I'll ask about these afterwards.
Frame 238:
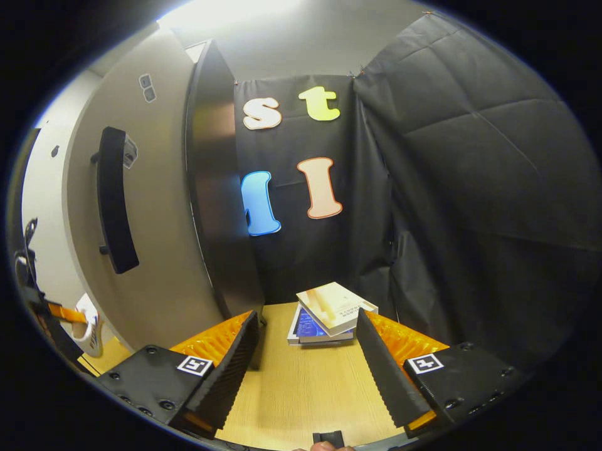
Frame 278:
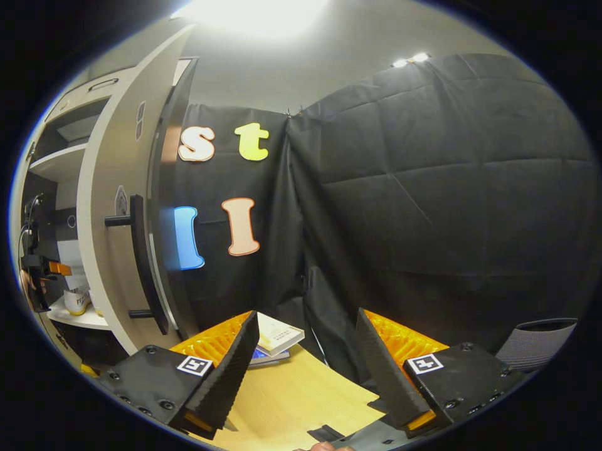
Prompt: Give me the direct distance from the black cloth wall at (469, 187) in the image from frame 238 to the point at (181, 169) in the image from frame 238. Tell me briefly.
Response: Estimated: 68 cm.

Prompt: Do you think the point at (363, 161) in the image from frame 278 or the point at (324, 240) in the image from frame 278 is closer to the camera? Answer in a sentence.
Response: The point at (363, 161) in the image from frame 278 sits closer.

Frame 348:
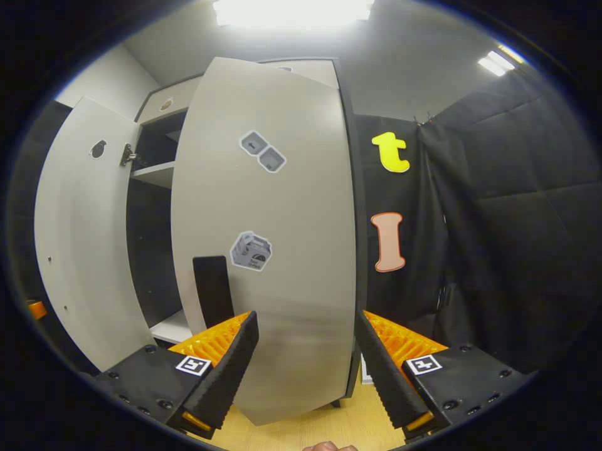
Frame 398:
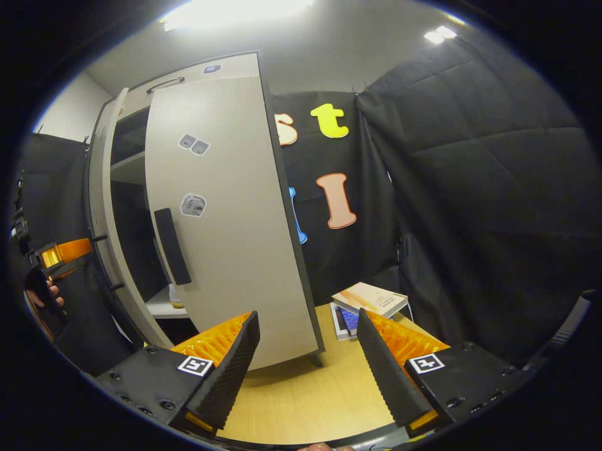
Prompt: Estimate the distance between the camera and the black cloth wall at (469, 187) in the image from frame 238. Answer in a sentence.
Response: The camera is 39 cm from the black cloth wall at (469, 187) in the image from frame 238.

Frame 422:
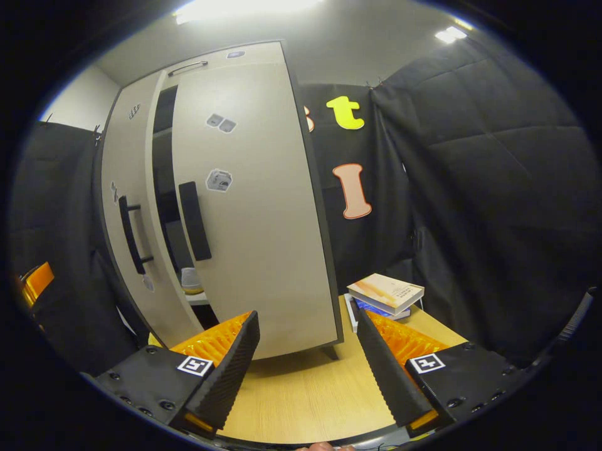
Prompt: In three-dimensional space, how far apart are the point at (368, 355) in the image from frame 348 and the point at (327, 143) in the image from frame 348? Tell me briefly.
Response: approx 31 cm

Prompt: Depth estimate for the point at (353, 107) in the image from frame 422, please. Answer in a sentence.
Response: The camera is 94 cm from the point at (353, 107) in the image from frame 422.

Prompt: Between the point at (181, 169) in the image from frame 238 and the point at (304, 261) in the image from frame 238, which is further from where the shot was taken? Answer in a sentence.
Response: The point at (304, 261) in the image from frame 238 is the farther one.

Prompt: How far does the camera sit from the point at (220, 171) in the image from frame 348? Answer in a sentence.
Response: That's 27 cm.

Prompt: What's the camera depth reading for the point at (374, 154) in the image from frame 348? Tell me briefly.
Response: 91 cm or so.

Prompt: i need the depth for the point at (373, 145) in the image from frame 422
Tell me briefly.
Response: Maybe 98 cm.

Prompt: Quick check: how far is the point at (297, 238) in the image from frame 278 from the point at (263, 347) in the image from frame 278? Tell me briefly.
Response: Just about 64 cm.

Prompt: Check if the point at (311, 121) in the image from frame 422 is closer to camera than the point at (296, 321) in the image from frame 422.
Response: No.

